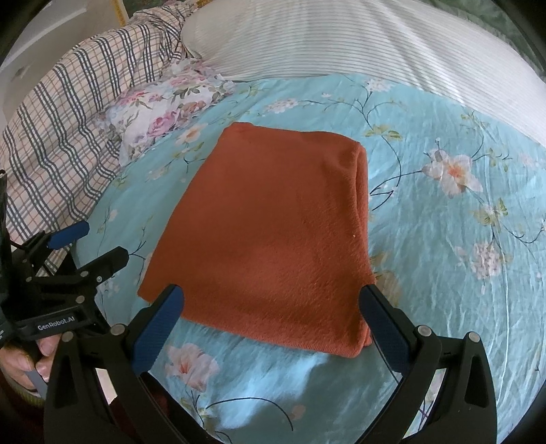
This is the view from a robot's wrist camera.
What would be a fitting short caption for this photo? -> Folded fabric on a floral bedspread
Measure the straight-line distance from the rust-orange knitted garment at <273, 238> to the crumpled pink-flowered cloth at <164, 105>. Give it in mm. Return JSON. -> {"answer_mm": 585}
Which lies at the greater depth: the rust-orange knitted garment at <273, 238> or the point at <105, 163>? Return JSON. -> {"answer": "point at <105, 163>"}
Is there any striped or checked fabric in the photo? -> Yes, at the upper left
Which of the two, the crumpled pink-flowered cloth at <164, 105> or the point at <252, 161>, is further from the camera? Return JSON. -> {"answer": "crumpled pink-flowered cloth at <164, 105>"}
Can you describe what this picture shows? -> A folded rust-orange piece of fabric lies on a light blue floral bedspread, with gripper fingers at the bottom, a hand at the lower left, and patterned fabric and white bedding behind.
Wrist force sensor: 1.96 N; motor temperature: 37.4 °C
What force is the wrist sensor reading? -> 1.96 N
